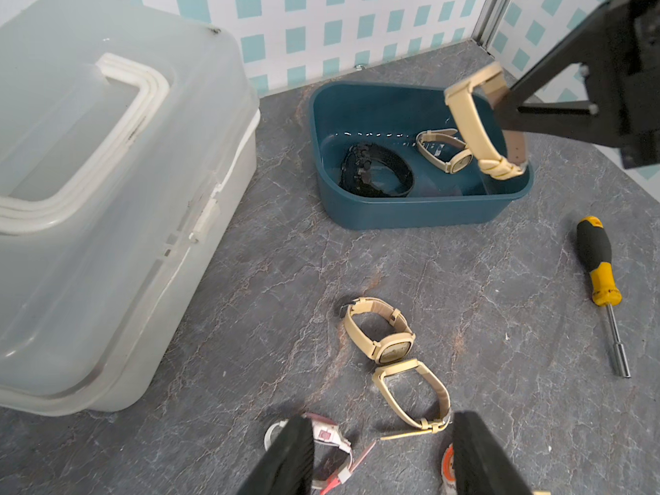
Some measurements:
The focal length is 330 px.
**Question:** After a 0.2 m push forward along its pointing axis, is the end effector still shy of the slim beige watch located at [444, 137]?
Options: No | Yes
**Answer:** Yes

**Question:** Within 0.04 m, is the end effector aimed at the slim beige watch located at [444, 137]?
Options: Yes | No
**Answer:** No

**Question:** How long is a straight line from the fingertips to the storage box located at [81, 145]?
Options: 0.053 m | 0.086 m | 0.228 m | 0.140 m
**Answer:** 0.228 m

